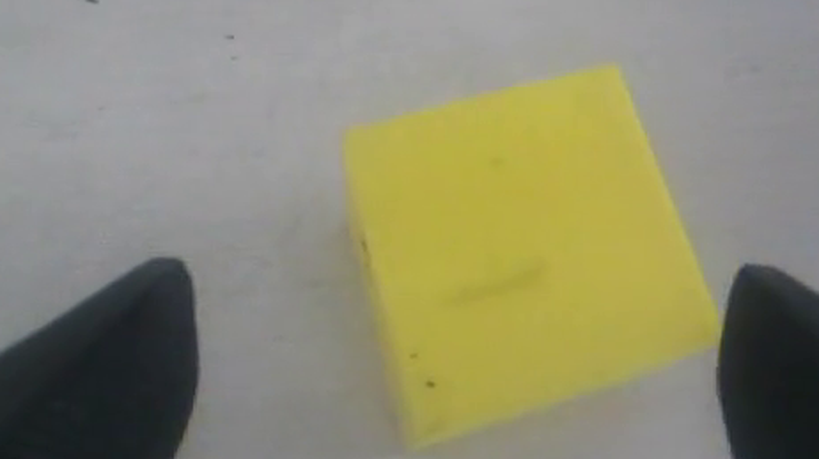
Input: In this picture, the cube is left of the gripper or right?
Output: Right
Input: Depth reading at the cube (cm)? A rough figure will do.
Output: 16 cm
